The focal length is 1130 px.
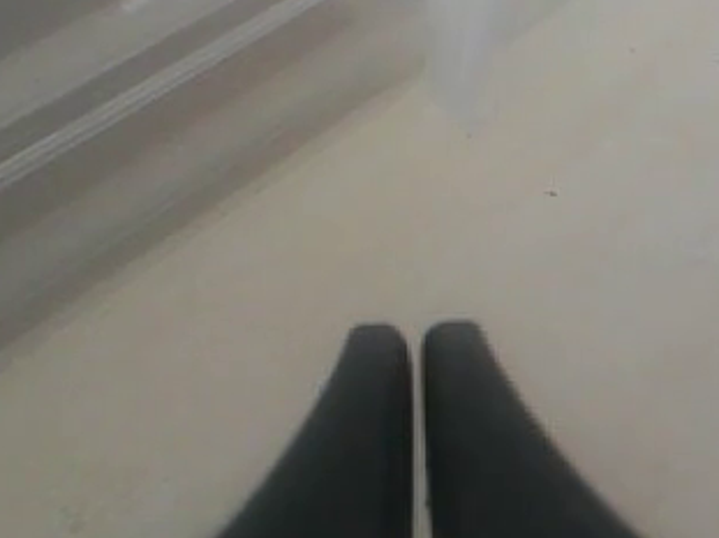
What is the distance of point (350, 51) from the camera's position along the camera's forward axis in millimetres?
491

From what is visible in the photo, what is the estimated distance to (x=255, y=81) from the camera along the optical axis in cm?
46.3

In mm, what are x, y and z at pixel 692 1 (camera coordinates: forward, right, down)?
(528, 159, -127)

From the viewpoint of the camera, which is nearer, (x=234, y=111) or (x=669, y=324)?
(x=669, y=324)

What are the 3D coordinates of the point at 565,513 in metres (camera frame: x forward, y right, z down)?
(0.082, 0.014, 0.017)

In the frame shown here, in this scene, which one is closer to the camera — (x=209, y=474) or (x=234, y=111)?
(x=209, y=474)

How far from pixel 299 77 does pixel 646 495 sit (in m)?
0.227

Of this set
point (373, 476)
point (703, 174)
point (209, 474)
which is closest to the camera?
point (373, 476)

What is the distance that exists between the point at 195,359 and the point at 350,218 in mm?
84

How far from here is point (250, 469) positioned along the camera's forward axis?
1.229 ft

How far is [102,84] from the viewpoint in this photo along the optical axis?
0.405m

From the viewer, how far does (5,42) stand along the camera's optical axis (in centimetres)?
37.6

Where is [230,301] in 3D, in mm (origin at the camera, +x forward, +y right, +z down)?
(428, -48, 11)

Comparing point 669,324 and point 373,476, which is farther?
point 669,324

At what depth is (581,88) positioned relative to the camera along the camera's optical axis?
491 millimetres

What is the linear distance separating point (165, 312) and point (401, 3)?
17.5 centimetres

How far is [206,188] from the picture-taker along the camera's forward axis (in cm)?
47.0

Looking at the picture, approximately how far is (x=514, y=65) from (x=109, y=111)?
0.629 feet

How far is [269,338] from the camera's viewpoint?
412 millimetres

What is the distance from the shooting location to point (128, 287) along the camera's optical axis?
1.441 ft

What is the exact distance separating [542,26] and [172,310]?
227 millimetres

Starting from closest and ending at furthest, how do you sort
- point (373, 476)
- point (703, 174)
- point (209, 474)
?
point (373, 476) → point (209, 474) → point (703, 174)

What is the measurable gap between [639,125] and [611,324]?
4.38 inches
